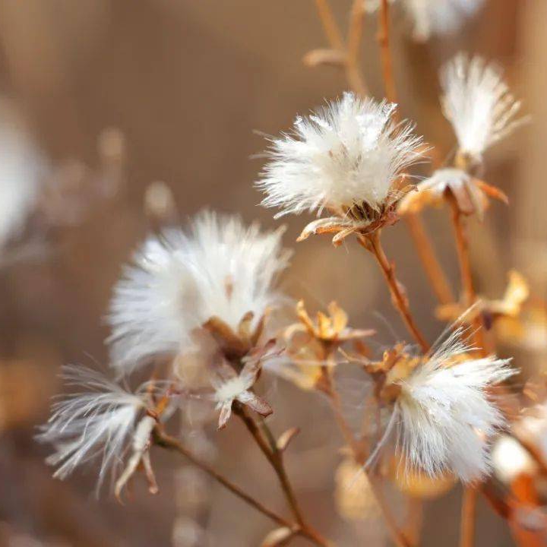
Judging from the image, the dandelion-like seed puff at (193, 288) is about 1.8 cm long.
The distance between the lens and the dandelion-like seed puff at (193, 288) is 10.0 cm.
